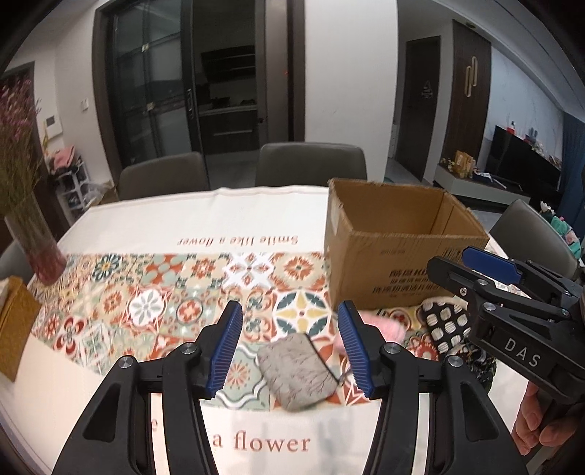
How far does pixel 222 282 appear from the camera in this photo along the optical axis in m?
0.382

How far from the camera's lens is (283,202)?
0.599 m

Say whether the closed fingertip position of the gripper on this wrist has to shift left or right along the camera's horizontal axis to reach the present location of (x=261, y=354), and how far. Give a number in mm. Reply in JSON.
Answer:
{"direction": "left", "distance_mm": 35}

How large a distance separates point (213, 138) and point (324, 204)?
3.145m

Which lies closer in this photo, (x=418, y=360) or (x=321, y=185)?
(x=418, y=360)

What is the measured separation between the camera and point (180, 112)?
1.237 m

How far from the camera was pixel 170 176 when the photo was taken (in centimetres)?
67.1

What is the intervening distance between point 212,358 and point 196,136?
164.2 centimetres

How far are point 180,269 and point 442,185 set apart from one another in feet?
8.793

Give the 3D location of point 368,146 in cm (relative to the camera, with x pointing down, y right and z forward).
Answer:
(-69.4, 53.5, 134.9)

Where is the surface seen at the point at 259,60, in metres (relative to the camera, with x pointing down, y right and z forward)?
(-1.306, -0.209, 1.142)

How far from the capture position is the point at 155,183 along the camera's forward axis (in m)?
0.671

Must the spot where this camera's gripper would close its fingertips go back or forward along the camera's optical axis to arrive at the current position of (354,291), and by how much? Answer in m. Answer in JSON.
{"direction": "forward", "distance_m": 0.165}

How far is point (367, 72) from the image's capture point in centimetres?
100.9

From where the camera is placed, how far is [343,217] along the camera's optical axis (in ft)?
0.848

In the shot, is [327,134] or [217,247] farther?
[327,134]

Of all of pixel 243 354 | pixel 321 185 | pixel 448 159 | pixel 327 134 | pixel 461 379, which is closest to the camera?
pixel 461 379

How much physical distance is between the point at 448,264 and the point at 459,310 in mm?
236

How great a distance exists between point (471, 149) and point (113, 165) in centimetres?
379.6

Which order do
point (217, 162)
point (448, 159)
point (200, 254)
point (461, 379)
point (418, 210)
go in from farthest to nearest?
1. point (217, 162)
2. point (448, 159)
3. point (200, 254)
4. point (418, 210)
5. point (461, 379)

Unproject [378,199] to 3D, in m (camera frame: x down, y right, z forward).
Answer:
(-0.084, 0.152, 0.359)

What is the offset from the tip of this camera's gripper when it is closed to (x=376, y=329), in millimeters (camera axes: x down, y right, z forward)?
(1, 39, -40)

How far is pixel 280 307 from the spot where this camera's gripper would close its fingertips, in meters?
0.222

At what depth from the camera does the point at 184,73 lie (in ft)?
3.369

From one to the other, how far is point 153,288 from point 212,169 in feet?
9.049

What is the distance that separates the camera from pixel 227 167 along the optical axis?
280.4 centimetres

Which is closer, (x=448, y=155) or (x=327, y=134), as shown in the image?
(x=327, y=134)
